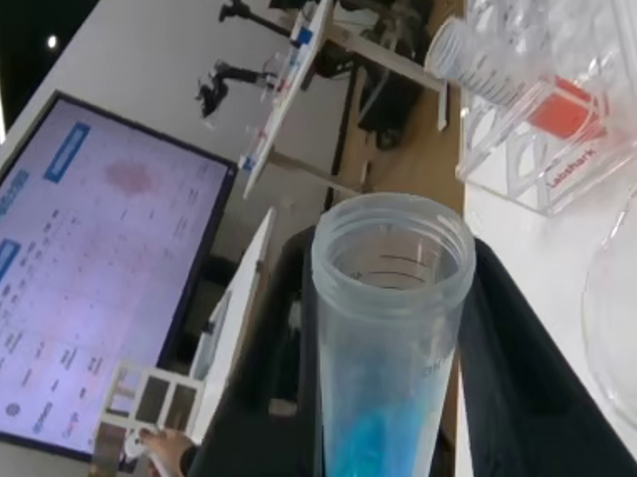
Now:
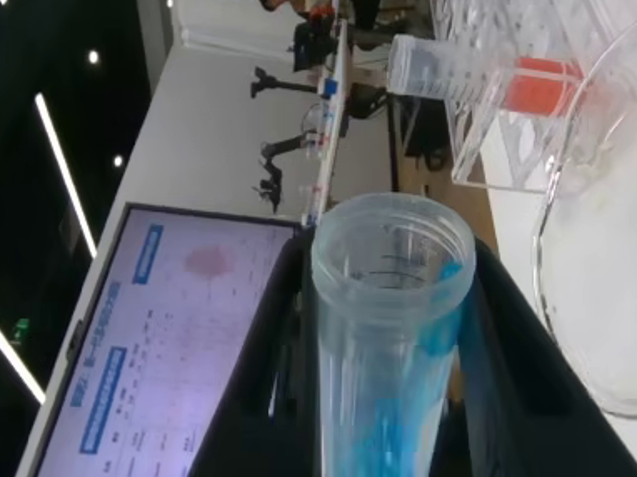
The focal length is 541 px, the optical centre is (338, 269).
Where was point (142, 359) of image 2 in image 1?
[36, 259]
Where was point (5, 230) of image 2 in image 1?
out of view
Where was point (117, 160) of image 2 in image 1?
[51, 42]
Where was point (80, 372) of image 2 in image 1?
out of view
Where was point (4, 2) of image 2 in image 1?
out of view
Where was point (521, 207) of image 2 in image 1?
[499, 215]
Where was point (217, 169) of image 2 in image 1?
[162, 83]
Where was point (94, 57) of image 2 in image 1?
out of view
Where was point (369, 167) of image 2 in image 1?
[317, 128]
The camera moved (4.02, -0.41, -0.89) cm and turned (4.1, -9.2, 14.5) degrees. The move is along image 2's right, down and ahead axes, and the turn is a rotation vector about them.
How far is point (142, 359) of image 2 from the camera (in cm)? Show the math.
In image 1: (36, 259)
Lens distortion: small
With the camera's turn undone = (36, 259) rotated by (-4.1, 9.2, -14.5) degrees = (150, 357)
Disparity in x = 150 - 142 = 8 px, too small to triangulate
Depth by eye ≈ 285.8 cm
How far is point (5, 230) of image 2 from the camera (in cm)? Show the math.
In image 1: out of view, so can't triangulate
Depth by eye ≈ 436.0 cm
